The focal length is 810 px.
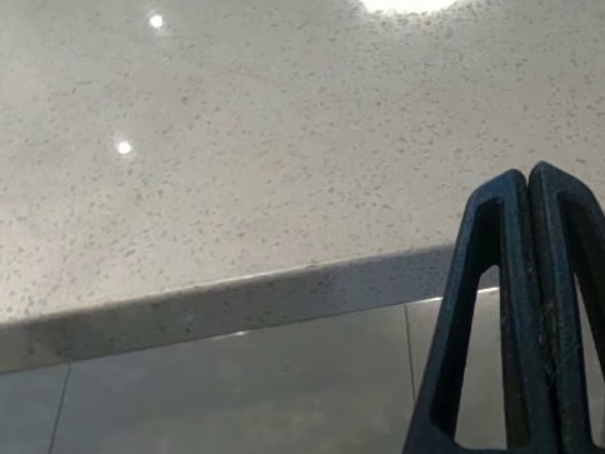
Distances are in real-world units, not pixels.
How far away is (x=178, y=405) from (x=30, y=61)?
0.898m

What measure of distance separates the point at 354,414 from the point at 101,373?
46.3 centimetres

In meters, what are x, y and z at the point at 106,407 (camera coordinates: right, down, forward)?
(-0.314, 0.301, 1.422)

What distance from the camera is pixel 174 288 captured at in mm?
406

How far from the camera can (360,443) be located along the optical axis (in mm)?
1239

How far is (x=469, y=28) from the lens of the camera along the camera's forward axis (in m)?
0.487

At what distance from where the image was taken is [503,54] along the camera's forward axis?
1.515 ft

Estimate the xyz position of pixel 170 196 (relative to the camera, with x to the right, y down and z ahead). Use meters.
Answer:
(-0.067, -0.016, 0.453)

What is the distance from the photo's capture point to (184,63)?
53.5cm

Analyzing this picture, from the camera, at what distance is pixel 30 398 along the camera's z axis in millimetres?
1478

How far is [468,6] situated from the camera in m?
0.503

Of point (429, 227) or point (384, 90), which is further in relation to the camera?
point (384, 90)

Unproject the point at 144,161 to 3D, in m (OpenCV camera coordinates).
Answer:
(-0.085, -0.036, 0.478)

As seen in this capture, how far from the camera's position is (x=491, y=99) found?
0.438 metres

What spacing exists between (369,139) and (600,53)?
0.474ft

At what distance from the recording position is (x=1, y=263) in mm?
452

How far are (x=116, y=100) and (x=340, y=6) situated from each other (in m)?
0.154

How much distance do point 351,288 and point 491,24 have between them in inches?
7.86

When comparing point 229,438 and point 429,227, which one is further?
point 229,438

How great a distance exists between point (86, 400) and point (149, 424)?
0.133 m

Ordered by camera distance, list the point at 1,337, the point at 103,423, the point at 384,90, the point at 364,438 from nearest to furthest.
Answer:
the point at 1,337 < the point at 384,90 < the point at 364,438 < the point at 103,423

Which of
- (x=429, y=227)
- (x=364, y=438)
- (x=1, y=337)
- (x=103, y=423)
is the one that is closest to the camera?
(x=429, y=227)
